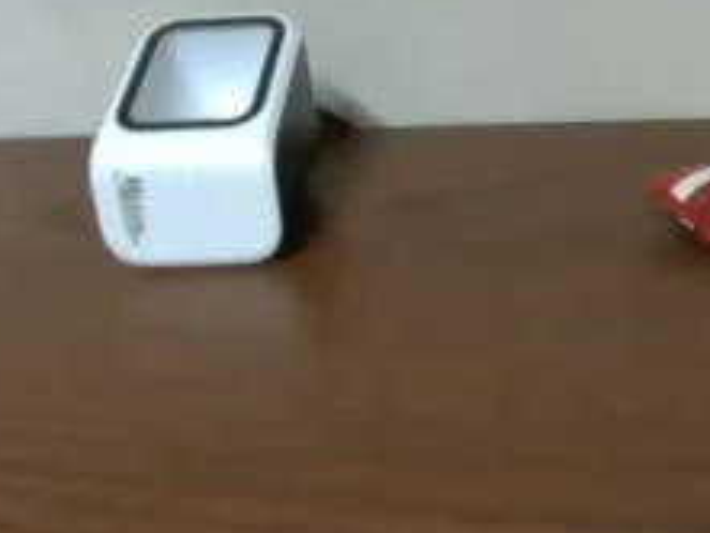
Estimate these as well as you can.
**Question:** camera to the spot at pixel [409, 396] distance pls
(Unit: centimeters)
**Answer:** 40.6

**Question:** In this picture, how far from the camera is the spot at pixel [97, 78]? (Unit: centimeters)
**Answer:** 67.8

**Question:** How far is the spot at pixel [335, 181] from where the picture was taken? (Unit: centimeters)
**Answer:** 58.8

